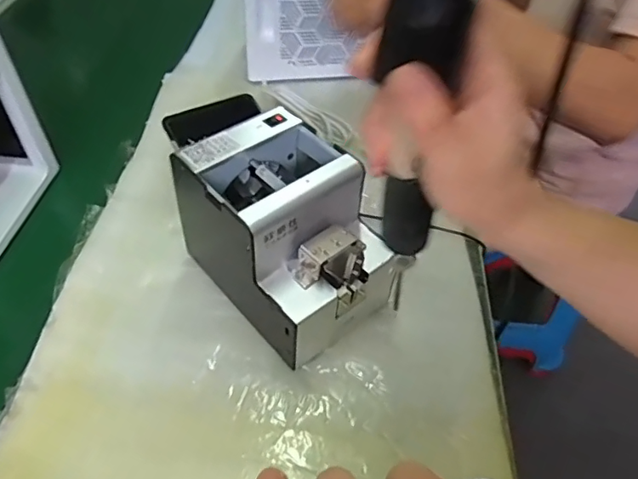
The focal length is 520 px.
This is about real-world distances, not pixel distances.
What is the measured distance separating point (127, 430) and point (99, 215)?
26.2cm

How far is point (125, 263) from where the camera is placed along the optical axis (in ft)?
1.802

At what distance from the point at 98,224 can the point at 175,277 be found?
119 mm

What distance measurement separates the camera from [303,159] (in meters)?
0.515

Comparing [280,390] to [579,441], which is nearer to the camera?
[280,390]

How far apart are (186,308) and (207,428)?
126mm

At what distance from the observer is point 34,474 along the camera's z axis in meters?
0.402

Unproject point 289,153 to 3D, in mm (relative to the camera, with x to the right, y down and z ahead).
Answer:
(-29, -85, 514)

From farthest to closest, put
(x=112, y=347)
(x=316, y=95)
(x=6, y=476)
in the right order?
1. (x=316, y=95)
2. (x=112, y=347)
3. (x=6, y=476)

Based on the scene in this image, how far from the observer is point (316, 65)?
2.604 feet

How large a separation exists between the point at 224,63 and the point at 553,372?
3.311ft

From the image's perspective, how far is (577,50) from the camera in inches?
22.94

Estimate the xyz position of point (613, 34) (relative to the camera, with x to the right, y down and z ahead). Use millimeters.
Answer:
(336, -235, 615)

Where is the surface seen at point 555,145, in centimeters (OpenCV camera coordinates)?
(38.7, -15.6, 88.3)

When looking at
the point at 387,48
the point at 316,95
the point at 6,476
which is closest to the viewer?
the point at 387,48

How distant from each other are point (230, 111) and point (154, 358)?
32.8cm

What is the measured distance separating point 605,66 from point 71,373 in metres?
0.625

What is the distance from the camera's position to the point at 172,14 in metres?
2.070

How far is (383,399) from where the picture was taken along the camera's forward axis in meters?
0.466

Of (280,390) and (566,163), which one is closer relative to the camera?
(280,390)

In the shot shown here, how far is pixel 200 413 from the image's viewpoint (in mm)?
444

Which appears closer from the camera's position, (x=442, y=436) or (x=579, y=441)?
(x=442, y=436)

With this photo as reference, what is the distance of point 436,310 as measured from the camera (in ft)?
1.712
